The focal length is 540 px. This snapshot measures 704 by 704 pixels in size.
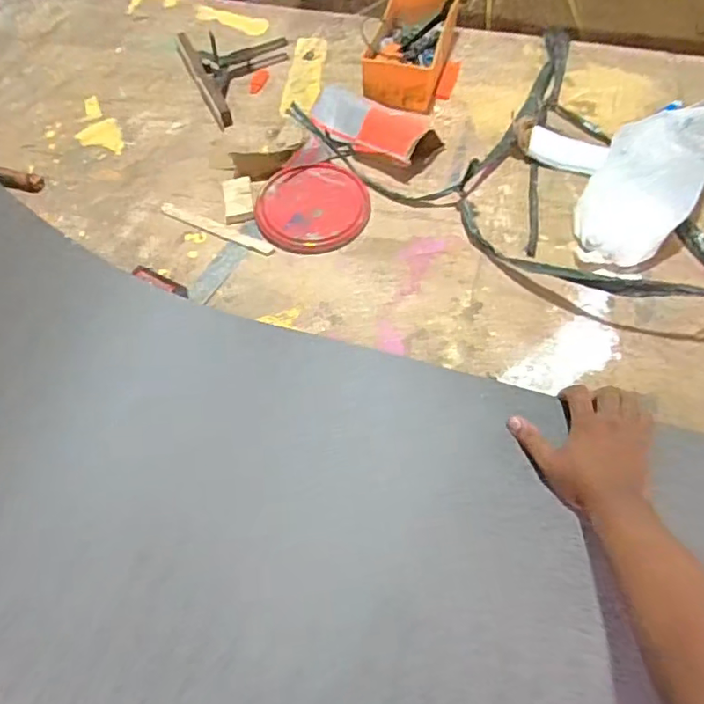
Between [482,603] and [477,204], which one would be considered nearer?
[482,603]

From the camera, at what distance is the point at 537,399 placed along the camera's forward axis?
2.247ft

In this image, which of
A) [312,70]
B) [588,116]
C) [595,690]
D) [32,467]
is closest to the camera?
[595,690]

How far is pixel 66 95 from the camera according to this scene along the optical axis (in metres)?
1.030

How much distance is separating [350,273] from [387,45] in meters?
0.494

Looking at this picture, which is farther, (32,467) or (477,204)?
(477,204)

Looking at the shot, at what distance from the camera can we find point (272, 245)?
83.2 cm

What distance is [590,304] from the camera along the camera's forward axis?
77.9 centimetres

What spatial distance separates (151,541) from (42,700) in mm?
176

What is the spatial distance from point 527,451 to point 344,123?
0.618 m

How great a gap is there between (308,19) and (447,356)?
0.859m

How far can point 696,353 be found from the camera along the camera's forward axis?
725 millimetres

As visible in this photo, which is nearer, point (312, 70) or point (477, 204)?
point (477, 204)

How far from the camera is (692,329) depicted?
2.499 feet

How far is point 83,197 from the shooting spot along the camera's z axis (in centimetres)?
89.9

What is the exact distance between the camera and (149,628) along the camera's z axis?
0.555 m

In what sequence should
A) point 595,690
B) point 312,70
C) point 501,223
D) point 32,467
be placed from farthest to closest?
point 312,70
point 501,223
point 32,467
point 595,690

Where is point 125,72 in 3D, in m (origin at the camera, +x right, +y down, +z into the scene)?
(-0.453, -0.556, 1.076)

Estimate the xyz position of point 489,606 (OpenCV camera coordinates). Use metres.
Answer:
(0.145, 0.269, 0.563)

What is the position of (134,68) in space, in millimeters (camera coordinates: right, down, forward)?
(-439, -569, 1086)

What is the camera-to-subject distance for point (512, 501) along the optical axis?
61.4cm

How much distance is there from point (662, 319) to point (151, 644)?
2.525 ft

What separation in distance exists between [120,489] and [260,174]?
0.544 m
